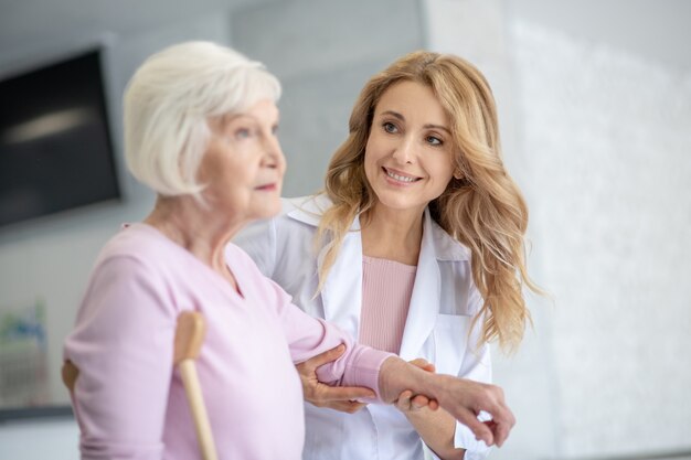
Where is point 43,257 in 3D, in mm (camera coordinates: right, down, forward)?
(-1239, 113, 3492)

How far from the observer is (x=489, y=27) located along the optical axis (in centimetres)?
268

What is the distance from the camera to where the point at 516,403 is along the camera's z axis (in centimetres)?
256

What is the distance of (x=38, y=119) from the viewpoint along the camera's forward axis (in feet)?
11.4

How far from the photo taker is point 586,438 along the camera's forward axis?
331 centimetres

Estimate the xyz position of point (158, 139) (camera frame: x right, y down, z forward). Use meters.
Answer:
(-0.17, -0.08, 0.75)

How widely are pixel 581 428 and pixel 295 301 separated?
7.80 feet

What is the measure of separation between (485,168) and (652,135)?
2391mm

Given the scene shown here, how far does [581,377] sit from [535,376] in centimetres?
79

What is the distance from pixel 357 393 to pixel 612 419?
8.52 feet

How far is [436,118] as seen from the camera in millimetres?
1246

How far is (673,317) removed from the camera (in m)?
3.43

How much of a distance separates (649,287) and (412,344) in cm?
245

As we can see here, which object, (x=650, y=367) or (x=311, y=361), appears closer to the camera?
(x=311, y=361)

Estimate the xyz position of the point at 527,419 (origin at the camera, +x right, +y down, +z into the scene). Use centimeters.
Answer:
(55, 57, 257)

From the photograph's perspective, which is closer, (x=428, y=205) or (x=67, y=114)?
(x=428, y=205)

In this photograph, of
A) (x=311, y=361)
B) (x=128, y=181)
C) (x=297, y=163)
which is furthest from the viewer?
(x=128, y=181)

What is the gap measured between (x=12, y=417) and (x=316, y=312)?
2.62 m

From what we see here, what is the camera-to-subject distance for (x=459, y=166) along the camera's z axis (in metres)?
1.30

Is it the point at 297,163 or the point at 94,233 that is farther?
the point at 94,233

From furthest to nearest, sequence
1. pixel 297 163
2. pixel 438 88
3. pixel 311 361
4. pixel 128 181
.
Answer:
pixel 128 181 > pixel 297 163 > pixel 438 88 > pixel 311 361

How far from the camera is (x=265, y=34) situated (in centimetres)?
289

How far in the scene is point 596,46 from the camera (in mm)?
3408
